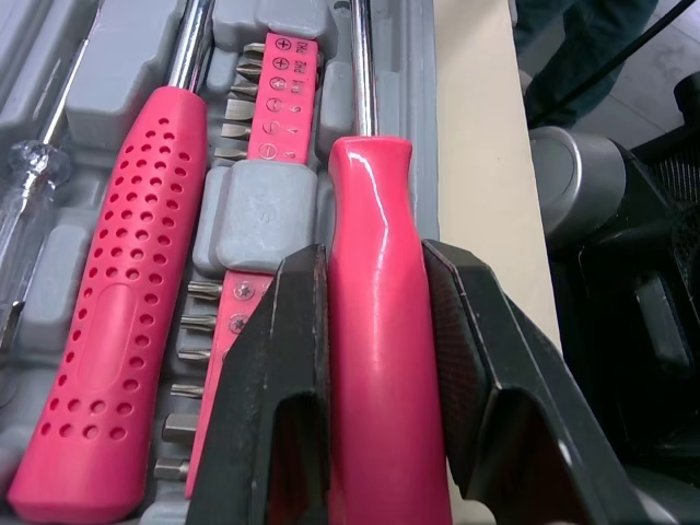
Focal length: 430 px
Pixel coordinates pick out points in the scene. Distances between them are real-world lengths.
distance from point (450, 436) to point (348, 248) is roughly 4.2 cm
Point (450, 436) and point (295, 77) differ in depth, and the closer of them is point (450, 436).
The distance from the camera to point (283, 62) is 12.4 cm.
From the lens, point (48, 436) is about 7.8 cm away.
